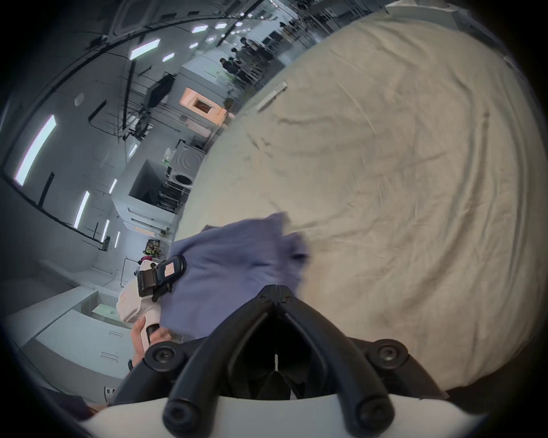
Query: Could you work out the distance between the surface at (x=198, y=139) and the surface at (x=301, y=189)?
Result: Close to 811.0 centimeters.
Query: Find the distance between the surface at (x=339, y=210) and the camera.
Result: It's roughly 17.8 centimeters from the lens.
Query: Measure the surface at (x=334, y=191) to the surface at (x=339, y=210), straight line.
Result: approx 2.8 centimeters
Query: Has the surface at (x=180, y=162) got more than 200 centimeters of space between it and the camera?
Result: Yes.
